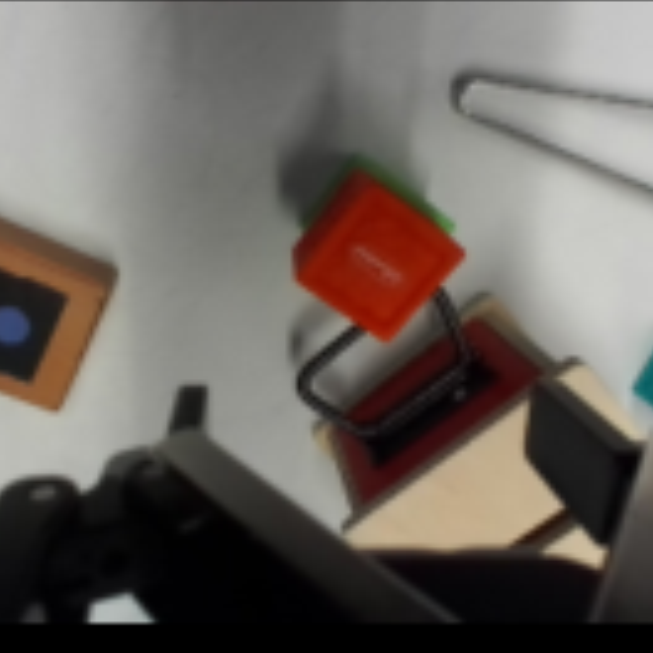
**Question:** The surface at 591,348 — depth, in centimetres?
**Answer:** 44.0

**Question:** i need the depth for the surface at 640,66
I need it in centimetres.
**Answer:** 37.5

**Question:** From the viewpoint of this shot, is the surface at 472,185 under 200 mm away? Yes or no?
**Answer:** No

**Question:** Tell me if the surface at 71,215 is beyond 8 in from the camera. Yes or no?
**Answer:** Yes

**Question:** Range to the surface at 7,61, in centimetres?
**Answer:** 30.2

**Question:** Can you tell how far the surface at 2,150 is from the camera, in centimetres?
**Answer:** 31.6

